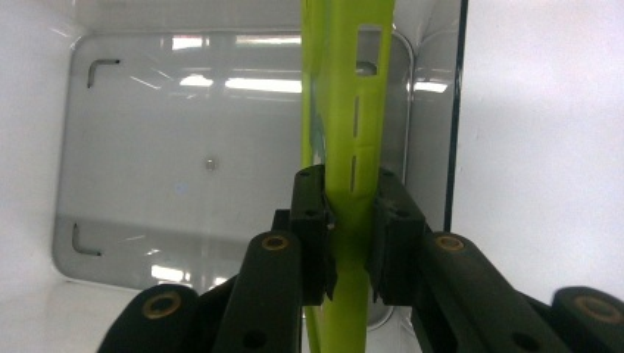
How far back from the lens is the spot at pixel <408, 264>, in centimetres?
7.7
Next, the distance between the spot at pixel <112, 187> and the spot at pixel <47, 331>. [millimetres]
108
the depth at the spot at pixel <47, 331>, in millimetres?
212
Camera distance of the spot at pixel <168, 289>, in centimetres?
6.2
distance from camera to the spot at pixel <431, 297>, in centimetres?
6.9
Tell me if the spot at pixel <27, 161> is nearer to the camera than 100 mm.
Nope.
